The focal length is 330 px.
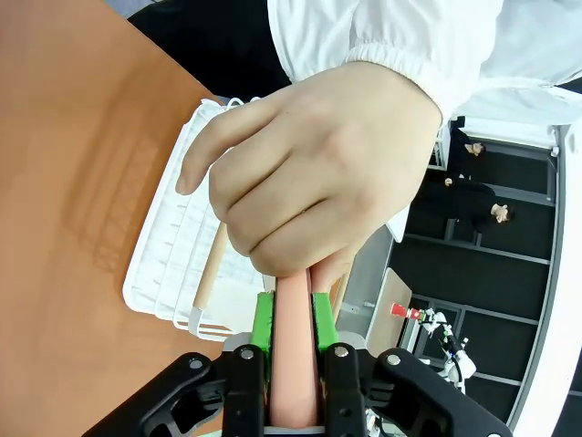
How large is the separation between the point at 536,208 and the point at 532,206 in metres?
0.073

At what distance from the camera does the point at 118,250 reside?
37.5 cm

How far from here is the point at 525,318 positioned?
11.106 feet

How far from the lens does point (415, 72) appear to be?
0.556ft

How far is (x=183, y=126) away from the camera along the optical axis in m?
0.426

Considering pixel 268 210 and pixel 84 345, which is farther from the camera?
pixel 84 345

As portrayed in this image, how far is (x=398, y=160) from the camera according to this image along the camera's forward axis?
0.161m

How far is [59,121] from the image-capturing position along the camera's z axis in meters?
0.282

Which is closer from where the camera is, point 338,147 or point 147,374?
point 338,147

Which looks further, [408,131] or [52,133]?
[52,133]

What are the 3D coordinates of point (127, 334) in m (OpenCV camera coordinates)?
(-0.225, 0.158, 0.397)

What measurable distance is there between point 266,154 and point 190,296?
0.387 metres

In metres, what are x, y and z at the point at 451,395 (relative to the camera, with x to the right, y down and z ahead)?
(0.046, 0.051, 0.078)

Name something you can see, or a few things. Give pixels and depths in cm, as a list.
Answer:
- pink handle (293, 350): 10.6 cm

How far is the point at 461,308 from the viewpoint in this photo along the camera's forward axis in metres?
3.973

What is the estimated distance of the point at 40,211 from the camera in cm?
28.0

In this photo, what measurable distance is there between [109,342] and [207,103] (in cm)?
36.0

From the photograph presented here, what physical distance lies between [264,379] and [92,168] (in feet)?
1.115
